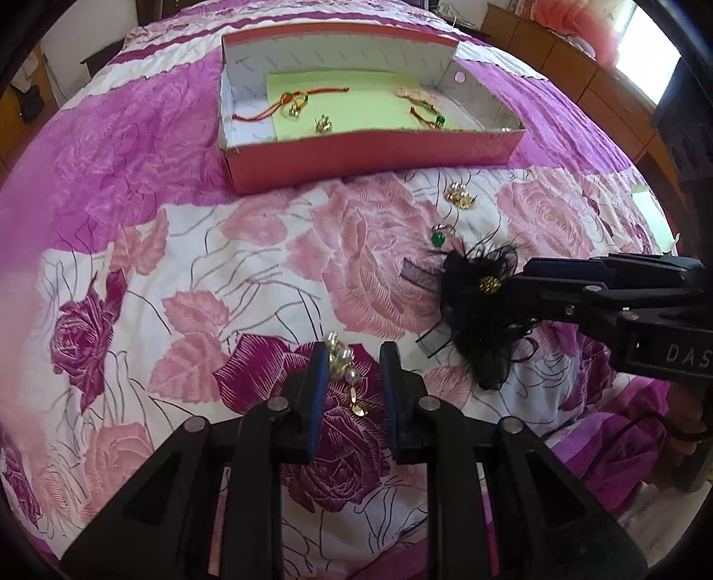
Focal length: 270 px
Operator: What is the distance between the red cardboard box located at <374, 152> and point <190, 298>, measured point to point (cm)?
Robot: 15.1 centimetres
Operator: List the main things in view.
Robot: An open red and white box with jewelry in it, loose small pieces of jewelry, a black frilly accessory, a floral bedspread and black grippers are in view.
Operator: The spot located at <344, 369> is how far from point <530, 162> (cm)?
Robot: 30.0 centimetres
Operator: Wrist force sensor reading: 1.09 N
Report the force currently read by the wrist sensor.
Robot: The wrist force sensor reads 1.09 N.
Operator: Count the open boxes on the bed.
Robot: One open box.
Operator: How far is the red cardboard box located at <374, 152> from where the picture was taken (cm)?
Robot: 17.7 centimetres
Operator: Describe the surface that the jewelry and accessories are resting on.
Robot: They are on a white, pink and purple fabric cover with a rose pattern.
